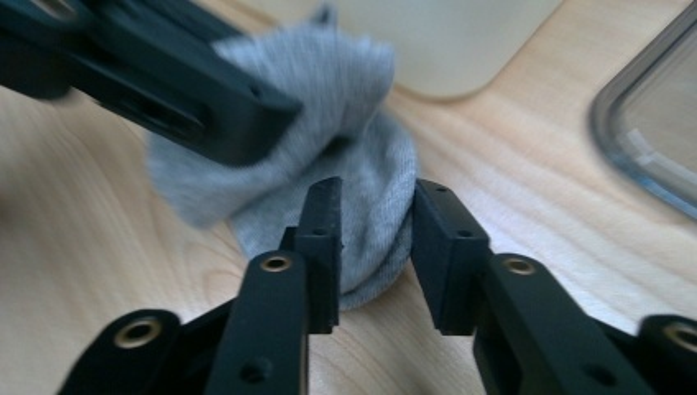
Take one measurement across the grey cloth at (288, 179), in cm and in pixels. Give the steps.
Real size ≈ 6.8 cm
Endpoints: (246, 255), (366, 40)
Apparent size = sqrt((366 - 246)^2 + (255 - 40)^2) = 246 px
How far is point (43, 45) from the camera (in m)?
0.059
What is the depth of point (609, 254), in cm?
11.0
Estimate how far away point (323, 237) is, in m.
0.070
